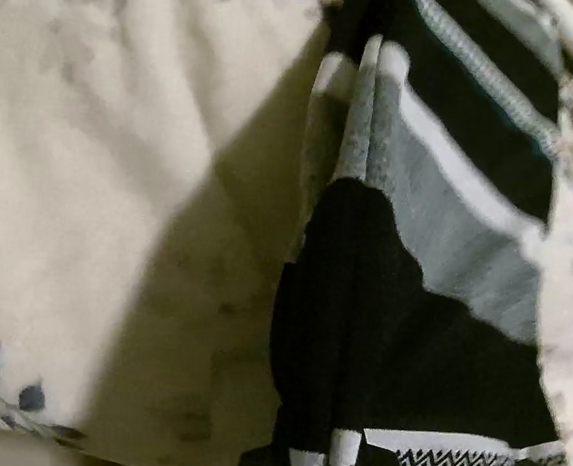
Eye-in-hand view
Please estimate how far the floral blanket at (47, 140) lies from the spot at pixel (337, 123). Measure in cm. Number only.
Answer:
14
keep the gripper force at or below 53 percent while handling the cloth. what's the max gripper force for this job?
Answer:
the gripper force should stay at or below 53 percent.
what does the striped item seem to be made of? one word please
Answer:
fabric
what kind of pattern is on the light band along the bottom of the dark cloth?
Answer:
it has a zigzag pattern in black and white.
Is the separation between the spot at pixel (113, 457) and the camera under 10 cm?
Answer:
No
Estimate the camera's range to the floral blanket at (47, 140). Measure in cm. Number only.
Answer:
16
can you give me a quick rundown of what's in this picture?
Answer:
a striped piece of cloth in black, grey and white lies bunched or folded on a pale cream fabric surface. the cream fabric has some faint dark floral-looking marks, and a soft shadow falls across it to the left of the striped cloth.
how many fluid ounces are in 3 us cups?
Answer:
there are 24 us fluid ounces in 3 us cups.
